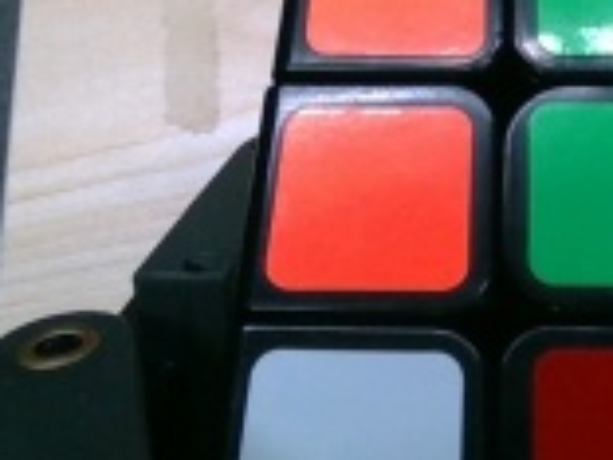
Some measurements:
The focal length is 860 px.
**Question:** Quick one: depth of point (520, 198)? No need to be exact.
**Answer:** 0.06 metres

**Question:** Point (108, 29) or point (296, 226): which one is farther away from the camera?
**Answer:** Point (108, 29)

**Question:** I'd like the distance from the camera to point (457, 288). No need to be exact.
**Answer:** 0.06 metres

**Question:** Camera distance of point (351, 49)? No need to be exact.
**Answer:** 0.07 metres

